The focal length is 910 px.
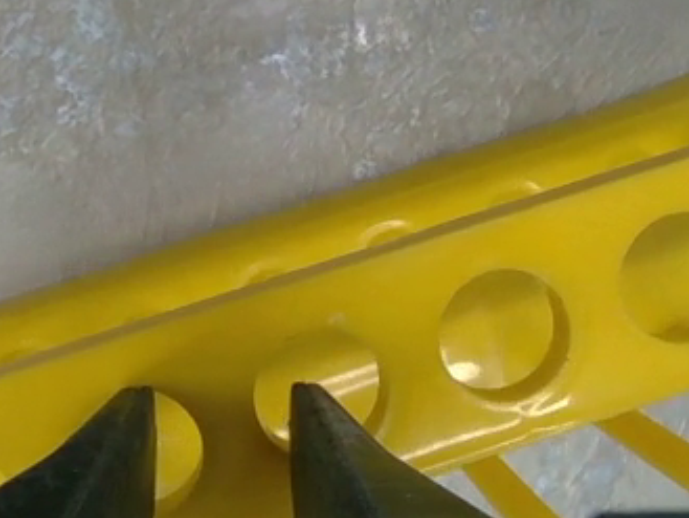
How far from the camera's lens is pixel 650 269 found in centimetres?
17.1

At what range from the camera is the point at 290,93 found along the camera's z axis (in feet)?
0.762

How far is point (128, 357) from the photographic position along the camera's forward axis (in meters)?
0.148

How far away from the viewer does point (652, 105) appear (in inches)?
9.45

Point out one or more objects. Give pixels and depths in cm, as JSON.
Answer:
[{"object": "yellow rack", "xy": [501, 292], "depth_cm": 16.9}]

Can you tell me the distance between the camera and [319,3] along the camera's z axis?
0.229 m

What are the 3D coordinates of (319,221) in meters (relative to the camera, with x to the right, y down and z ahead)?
(-0.007, -0.010, 0.231)

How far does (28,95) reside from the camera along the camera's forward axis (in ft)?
0.721

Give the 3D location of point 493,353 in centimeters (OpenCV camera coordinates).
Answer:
(2.6, 1.7, 17.0)

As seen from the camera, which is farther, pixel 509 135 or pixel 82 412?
pixel 509 135

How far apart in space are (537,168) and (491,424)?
90mm

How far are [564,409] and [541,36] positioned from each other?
0.115 meters

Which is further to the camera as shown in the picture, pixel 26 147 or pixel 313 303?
pixel 26 147

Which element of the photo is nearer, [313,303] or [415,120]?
[313,303]

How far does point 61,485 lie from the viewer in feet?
0.305

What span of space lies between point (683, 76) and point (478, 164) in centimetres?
6.2

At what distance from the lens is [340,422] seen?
0.388 ft

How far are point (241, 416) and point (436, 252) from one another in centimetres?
4.2
